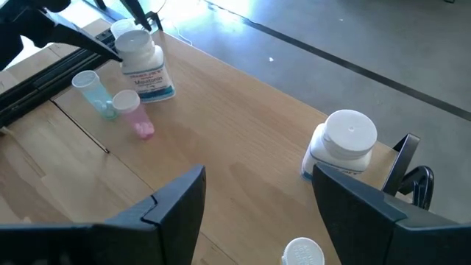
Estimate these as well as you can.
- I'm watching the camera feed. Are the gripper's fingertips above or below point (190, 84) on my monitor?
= below
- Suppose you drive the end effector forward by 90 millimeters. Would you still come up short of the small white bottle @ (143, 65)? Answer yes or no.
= yes
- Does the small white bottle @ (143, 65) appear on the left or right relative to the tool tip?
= left
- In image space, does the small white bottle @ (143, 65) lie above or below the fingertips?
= above
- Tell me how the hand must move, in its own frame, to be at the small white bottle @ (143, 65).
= left by 124 millimeters / up by 32 millimeters / forward by 189 millimeters
